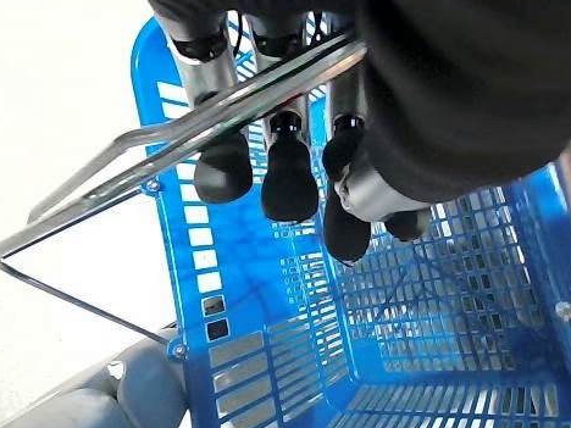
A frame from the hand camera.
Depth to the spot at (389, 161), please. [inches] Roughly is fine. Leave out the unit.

3

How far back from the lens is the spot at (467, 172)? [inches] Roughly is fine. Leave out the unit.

3

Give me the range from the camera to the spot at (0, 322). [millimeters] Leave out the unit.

611

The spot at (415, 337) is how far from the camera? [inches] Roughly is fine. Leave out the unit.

16

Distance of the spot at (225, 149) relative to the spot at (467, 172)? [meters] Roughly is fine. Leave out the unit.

0.07

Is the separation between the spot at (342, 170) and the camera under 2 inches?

No.

